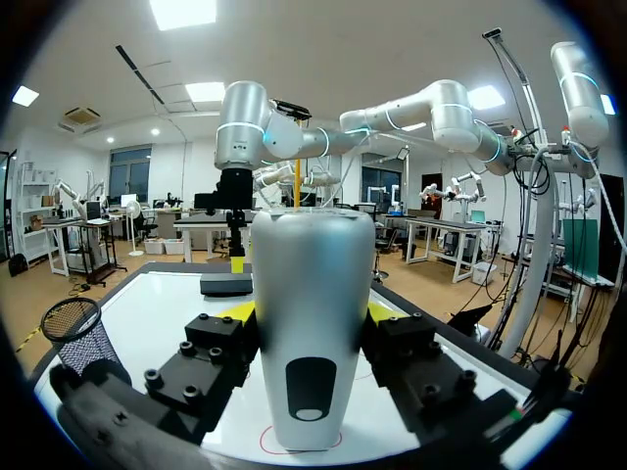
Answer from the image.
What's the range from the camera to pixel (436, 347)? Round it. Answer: 6 cm.
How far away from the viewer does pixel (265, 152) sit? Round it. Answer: 43 cm.
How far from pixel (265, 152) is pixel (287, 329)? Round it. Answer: 42 cm.
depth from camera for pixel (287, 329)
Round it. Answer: 8 cm.
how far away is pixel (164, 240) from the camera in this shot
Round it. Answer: 310 cm.
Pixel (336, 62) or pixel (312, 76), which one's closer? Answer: Pixel (336, 62).
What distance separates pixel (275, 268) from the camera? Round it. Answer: 8 cm.
